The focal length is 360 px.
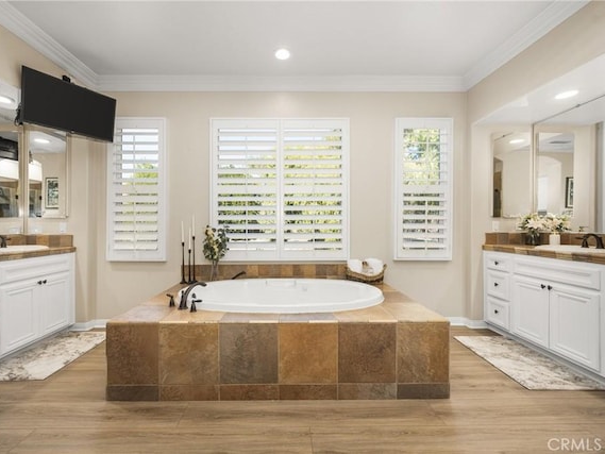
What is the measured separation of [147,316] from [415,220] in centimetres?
282

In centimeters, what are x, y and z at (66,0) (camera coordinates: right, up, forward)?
(-172, 165, 259)

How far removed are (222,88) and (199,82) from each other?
0.26 metres

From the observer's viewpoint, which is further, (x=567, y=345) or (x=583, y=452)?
(x=567, y=345)

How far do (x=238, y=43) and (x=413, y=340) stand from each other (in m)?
2.79

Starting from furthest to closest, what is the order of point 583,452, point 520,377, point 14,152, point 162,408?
point 14,152
point 520,377
point 162,408
point 583,452

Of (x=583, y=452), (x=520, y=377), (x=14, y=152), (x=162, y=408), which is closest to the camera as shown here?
(x=583, y=452)

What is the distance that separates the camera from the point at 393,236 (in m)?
3.93

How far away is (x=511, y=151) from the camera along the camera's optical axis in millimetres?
3872

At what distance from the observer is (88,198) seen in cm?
376

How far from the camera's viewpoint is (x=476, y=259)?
12.8ft

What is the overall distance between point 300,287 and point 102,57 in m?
2.94

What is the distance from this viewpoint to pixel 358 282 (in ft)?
11.8

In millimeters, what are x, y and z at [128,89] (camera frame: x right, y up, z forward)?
(-1889, 1484, 3853)

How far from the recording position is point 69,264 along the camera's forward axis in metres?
3.63

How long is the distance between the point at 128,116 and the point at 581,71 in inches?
161

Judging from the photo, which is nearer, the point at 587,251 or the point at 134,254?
the point at 587,251

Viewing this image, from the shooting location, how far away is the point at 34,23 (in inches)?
113

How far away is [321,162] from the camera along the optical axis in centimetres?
388

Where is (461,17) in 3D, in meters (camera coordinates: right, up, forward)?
(1.24, 1.63, 2.80)

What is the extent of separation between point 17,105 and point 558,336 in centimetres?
492

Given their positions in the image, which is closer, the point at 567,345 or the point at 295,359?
the point at 295,359

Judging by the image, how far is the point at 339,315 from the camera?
2.44 m
